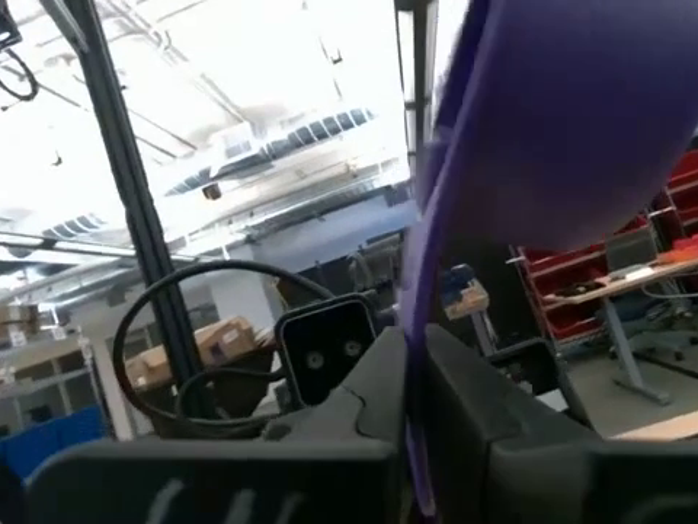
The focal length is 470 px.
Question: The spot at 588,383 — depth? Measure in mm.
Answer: 3295 millimeters

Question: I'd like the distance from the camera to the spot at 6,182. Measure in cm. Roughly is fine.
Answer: 369 centimeters

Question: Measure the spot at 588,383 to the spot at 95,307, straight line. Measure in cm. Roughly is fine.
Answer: 426 centimeters

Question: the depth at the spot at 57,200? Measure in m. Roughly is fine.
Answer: 3.97 meters

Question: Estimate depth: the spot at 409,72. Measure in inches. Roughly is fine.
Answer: 104 inches

